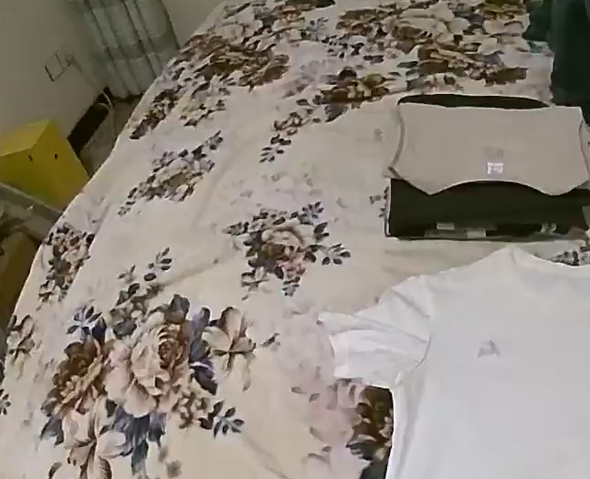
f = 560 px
Would you say the flowered bedspread seen at [162, 354] or the spot at [312, 442] is farther from the camera? (Use skip if it's out of view.) the flowered bedspread seen at [162, 354]
Check: the spot at [245, 441] nearer than 50 cm to camera? no
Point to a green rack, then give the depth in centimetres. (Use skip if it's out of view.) skip
Is a white T-shirt in the frame? yes
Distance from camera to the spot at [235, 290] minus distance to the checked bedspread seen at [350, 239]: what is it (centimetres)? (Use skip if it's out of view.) skip
how far away is the spot at [184, 18] from the camera in this shot
(in centimetres) around 221.8 cm
